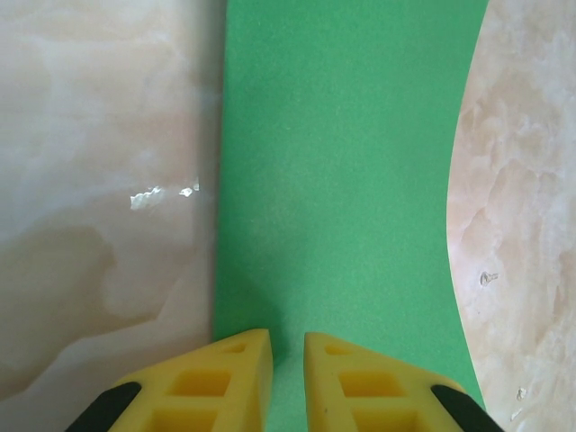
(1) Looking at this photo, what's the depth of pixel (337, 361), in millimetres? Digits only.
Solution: 73
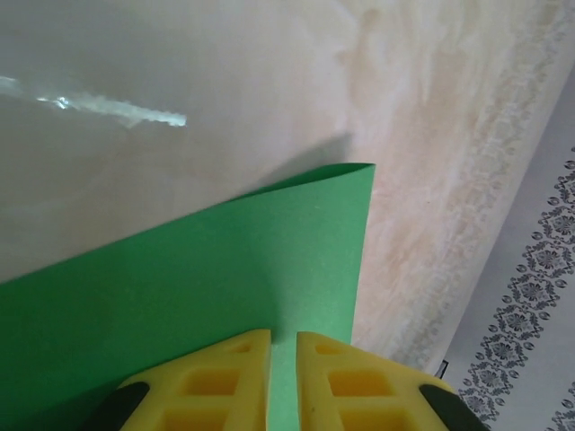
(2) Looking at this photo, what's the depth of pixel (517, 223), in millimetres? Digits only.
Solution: 583
